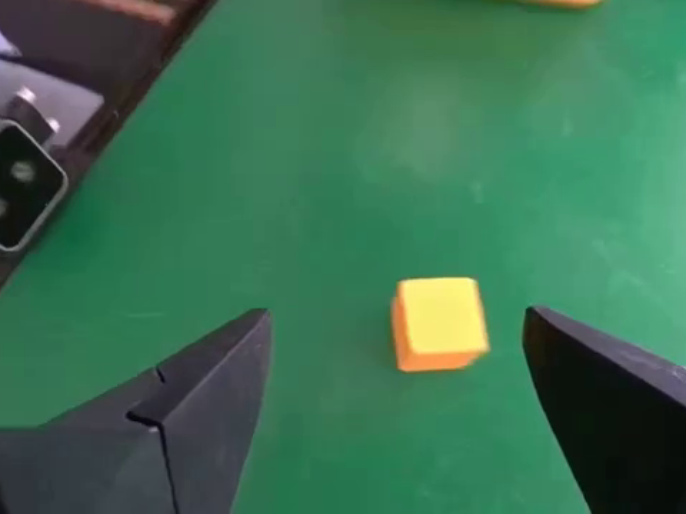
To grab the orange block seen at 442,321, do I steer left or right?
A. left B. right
B
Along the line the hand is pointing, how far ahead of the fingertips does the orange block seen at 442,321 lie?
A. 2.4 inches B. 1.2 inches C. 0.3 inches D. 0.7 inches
A
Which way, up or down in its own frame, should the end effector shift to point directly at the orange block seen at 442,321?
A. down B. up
A
